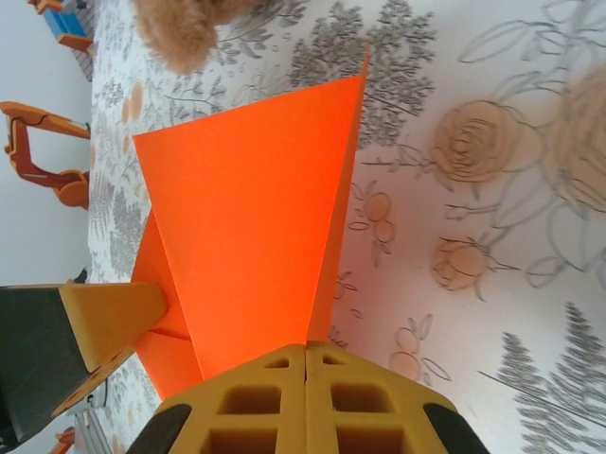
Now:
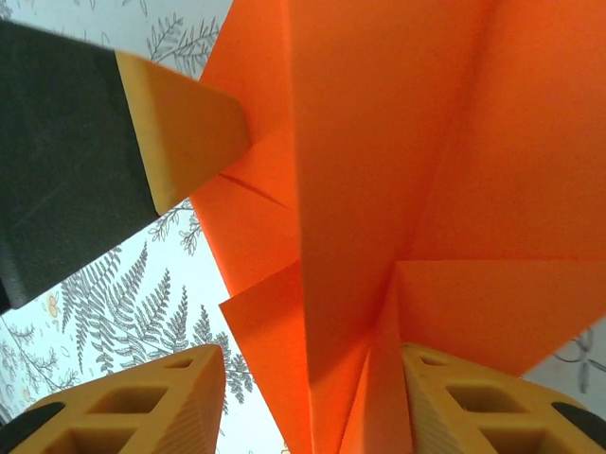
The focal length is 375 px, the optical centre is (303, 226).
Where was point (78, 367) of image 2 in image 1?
out of view
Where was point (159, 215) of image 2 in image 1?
moved
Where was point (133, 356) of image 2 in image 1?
out of view
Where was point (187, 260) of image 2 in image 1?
hidden
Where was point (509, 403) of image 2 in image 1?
on the gripper
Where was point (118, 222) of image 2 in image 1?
moved
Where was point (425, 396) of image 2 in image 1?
on the gripper
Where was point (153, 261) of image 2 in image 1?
hidden
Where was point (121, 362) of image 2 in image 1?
out of view
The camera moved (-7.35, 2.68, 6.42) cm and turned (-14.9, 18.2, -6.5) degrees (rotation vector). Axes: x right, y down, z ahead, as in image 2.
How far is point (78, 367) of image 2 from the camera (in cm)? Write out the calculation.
Match in image 1: out of view, so can't triangulate
Estimated depth ≈ 22.6 cm
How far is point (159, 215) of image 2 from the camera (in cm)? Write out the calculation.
Match in image 1: it moved, so can't triangulate
Estimated depth ≈ 8.6 cm
